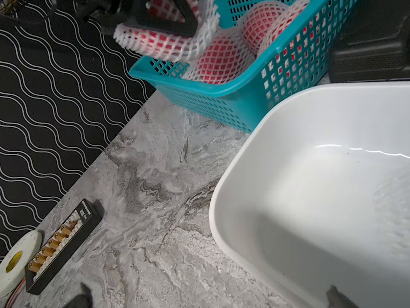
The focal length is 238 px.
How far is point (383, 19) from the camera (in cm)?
22.1
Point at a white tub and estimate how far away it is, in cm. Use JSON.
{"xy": [217, 200], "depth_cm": 20.0}
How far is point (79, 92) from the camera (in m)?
0.588
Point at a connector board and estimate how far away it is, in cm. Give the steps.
Location: (62, 244)
Endpoints: (49, 239), (71, 256)
Span in pixels = sqrt((71 - 49)^2 + (256 - 239)^2) = 28 px
Physical span ≈ 4.8 cm
Distance = focal length * physical span / span in pixels = 238 * 4.8 / 28 = 40.8 cm
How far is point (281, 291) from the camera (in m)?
0.133
